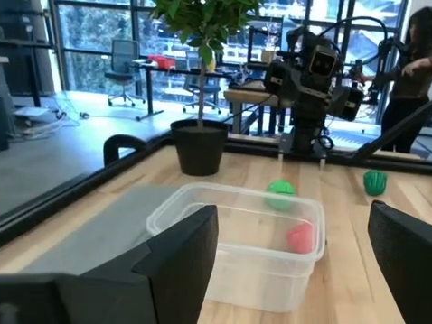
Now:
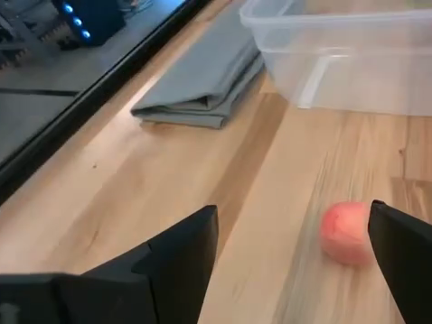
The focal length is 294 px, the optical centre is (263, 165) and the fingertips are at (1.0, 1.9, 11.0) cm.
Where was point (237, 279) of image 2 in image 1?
out of view
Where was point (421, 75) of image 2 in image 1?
[268, 284]
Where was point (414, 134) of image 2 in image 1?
[265, 323]
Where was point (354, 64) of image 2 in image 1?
[225, 271]
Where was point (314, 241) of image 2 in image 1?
out of view
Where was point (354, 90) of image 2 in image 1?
[223, 288]
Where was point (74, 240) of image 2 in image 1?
out of view
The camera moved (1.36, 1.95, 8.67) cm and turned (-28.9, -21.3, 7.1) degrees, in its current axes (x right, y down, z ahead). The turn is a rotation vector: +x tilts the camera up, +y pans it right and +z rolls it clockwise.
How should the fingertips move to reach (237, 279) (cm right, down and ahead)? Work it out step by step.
Same point in image 1: out of view, so can't triangulate
Depth: about 17.1 cm
Right of the camera = (x - centre x) * depth / focal length = (237 - 263) * 17.1 / 294 = -1.5 cm
Down from the camera = (y - centre y) * depth / focal length = (279 - 165) * 17.1 / 294 = 6.6 cm
Offset = (right, down, depth) - fingertips = (-1.5, 6.6, 17.1) - (1.0, 1.9, 11.0) = (-2.5, 4.7, 6.1) cm
Between the fingers? no
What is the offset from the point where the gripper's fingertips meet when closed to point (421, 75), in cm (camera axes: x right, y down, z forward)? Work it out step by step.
Same point in image 1: (268, 284)
Lens distortion: small
Corrected for the turn = (268, 284) rotated by (28.9, 21.3, -7.1) degrees = (387, 123)
Shift in y = 123 - 75 = 48 px
Pixels from centre = 123 - 165 = -42 px
Depth = (focal length * move down - pixels from centre * move ahead) / shift = (294 * 1.95 - (-42) * 8.67) / 48 = (573.3 - (-364.14)) / 48 = 937.44 / 48 = 19.5 cm
Right of the camera: about 10.6 cm
Down from the camera: about -6.1 cm
Offset = (right, down, depth) - fingertips = (10.6, -6.1, 19.5) - (1.0, 1.9, 11.0) = (9.6, -8.0, 8.5) cm
Between the fingers? no
